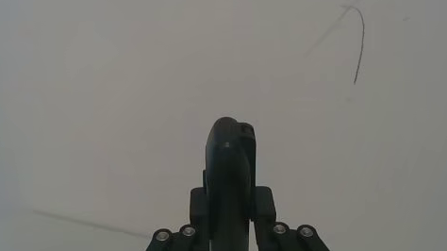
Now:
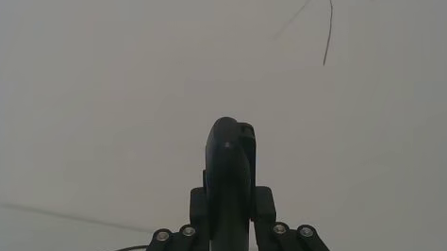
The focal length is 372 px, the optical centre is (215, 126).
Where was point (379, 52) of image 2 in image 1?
[412, 71]
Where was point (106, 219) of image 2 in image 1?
[133, 229]
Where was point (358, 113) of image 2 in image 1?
[389, 131]
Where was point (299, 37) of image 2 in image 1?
[330, 55]
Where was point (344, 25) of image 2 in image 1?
[376, 44]
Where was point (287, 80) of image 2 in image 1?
[317, 97]
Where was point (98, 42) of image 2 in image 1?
[130, 58]
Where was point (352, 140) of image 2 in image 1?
[382, 157]
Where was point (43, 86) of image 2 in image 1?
[76, 99]
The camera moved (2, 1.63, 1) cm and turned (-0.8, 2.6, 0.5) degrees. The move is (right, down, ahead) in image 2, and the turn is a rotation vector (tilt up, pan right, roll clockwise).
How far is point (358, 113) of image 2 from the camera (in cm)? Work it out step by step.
In image 1: (389, 131)
Lens distortion: small
Corrected for the turn = (389, 131) rotated by (0.8, -2.6, -0.5) degrees = (369, 124)
Parallax in x = 369 − 358 = 11 px
Pixels from centre = 369 − 215 = 154 px
Depth = (focal length × move right − pixels from centre × move ahead) ÷ parallax = (372 × 2 − 154 × 1) ÷ 11 = (744 − 154) ÷ 11 = 590 ÷ 11 = 53.6 cm
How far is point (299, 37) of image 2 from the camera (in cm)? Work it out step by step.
In image 1: (330, 55)
Lens distortion: small
Corrected for the turn = (330, 55) rotated by (0.8, -2.6, -0.5) degrees = (311, 50)
Parallax in y = 50 − 37 = 13 px
Pixels from centre = 50 − 126 = -76 px
Depth = (focal length × move down − pixels from centre × move ahead) ÷ parallax = (372 × 1.63 − (-76) × 1) ÷ 13 = (606.36 − (-76)) ÷ 13 = 682.36 ÷ 13 = 52.5 cm
